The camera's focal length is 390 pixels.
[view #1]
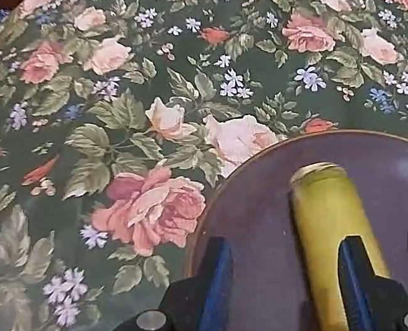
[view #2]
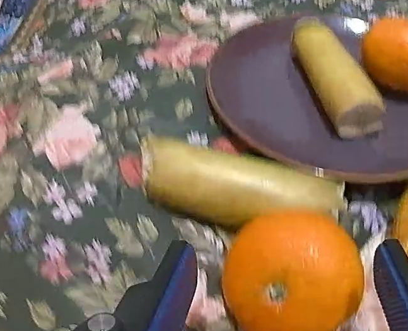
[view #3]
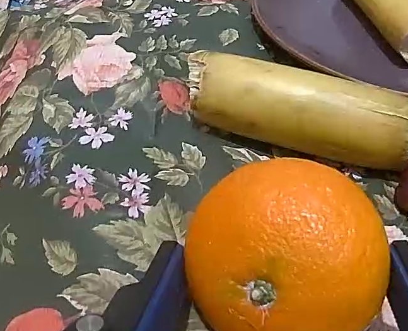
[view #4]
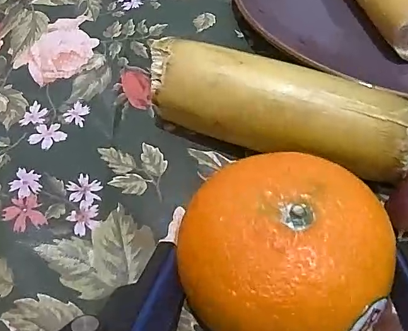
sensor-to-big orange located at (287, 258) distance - 8.6cm
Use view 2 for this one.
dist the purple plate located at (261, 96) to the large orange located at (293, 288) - 15.7cm
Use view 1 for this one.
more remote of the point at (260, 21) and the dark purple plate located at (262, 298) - the point at (260, 21)
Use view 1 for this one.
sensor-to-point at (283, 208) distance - 20.2cm
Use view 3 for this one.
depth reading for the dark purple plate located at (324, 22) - 23.4cm
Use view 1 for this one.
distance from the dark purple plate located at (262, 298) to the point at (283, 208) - 5.2cm
